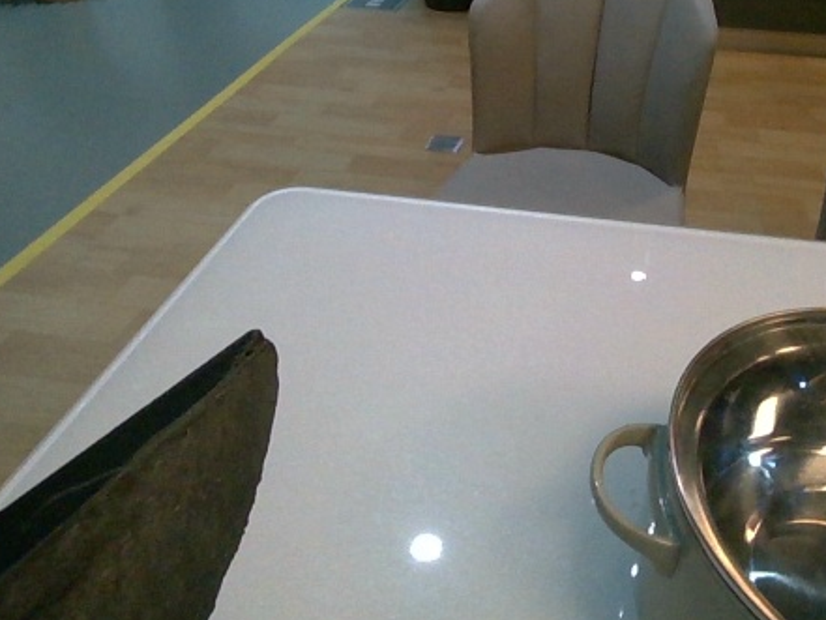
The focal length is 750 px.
**What vertical correction in the tool frame aligns the tool tip with the pot at <688, 592>? No need to be exact. Reply in plain English.**
It's 245 mm down.

**find the forward offset of the pot at <688, 592> from the fingertips along the tool axis
No need to be exact. Reply in plain English.**
That'd be 123 mm.

**How far do I shift left or right to line up with the pot at <688, 592>? No need to be exact. Reply in plain English.**
69 mm to the right, more or less.

